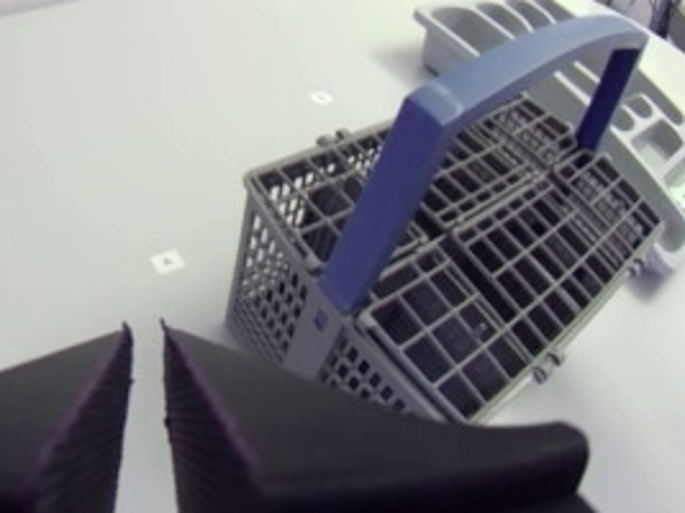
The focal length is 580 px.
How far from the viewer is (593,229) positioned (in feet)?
0.98

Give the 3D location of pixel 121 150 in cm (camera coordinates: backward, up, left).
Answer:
(-41.4, 8.1, 16.6)

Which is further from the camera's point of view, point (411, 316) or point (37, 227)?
point (37, 227)

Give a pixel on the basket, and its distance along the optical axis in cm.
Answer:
(478, 247), 27.0 cm

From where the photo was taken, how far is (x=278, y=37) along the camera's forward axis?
571 mm

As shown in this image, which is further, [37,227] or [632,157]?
[632,157]

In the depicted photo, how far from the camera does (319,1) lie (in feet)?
2.12

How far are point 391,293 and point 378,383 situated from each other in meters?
0.04

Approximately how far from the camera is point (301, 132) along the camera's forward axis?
0.48m

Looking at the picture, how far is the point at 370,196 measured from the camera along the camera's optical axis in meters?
0.19

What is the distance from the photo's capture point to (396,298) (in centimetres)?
23.1

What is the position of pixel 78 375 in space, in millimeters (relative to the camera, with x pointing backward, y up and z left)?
(-71, -17, 34)

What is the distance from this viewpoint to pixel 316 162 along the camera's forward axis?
277mm

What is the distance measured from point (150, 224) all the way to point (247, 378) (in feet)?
1.06

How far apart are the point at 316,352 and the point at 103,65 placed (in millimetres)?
374

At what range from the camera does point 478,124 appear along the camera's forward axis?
32.9 cm

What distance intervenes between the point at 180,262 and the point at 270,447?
1.064 ft

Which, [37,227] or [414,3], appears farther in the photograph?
[414,3]
